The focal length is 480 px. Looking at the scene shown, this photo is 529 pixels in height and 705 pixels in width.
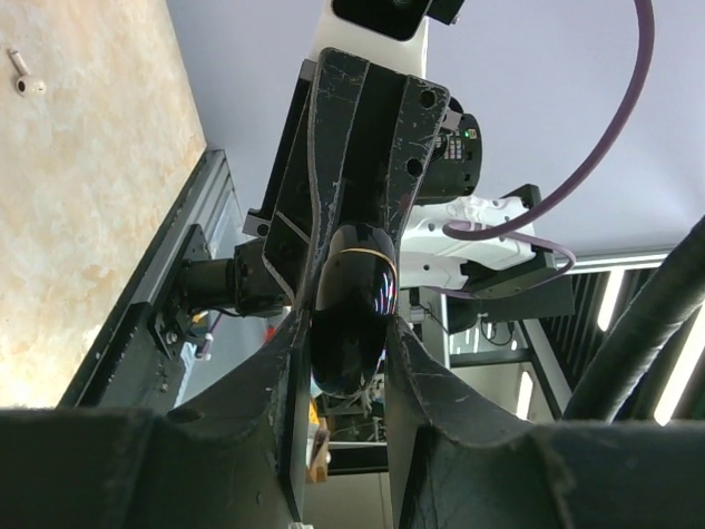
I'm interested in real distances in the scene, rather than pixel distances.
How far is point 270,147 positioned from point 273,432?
780mm

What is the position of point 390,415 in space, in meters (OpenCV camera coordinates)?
(0.009, 0.035, 0.112)

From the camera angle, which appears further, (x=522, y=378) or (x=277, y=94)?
(x=522, y=378)

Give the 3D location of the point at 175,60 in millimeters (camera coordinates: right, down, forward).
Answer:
(-238, -274, 639)

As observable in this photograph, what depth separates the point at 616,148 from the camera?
2.677 ft

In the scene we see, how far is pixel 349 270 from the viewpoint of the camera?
0.14 metres

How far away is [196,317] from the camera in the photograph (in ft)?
1.98

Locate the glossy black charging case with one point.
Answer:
(353, 289)

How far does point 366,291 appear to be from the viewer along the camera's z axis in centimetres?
13.4

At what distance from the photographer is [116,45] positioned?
48.0 cm

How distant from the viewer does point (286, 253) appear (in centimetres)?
21.7

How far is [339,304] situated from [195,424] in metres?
0.07

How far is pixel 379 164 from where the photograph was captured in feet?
0.68

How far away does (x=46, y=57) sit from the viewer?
1.207 feet

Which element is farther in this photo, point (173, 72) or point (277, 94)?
point (277, 94)

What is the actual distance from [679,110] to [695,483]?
0.94 meters

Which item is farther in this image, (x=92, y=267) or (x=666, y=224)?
(x=666, y=224)

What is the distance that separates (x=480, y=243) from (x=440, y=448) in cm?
44.1
